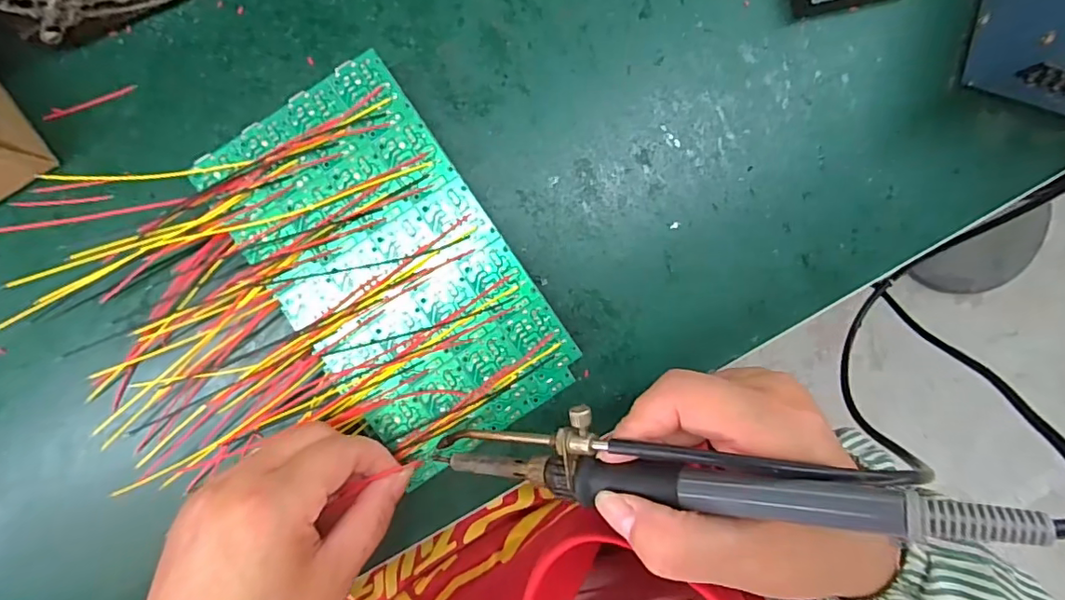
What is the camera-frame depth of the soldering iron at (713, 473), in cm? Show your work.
Edge pixels: (467, 430), (1052, 543)
Actual size across the view ≈ 21.0 cm
Size in the image = √((1052 − 467)² + (543 − 430)²) = 596 px
Focal length ≈ 550 px
Depth = focal length × actual size ÷ size in the image = 550 × 21.0 ÷ 596 = 19.4 cm
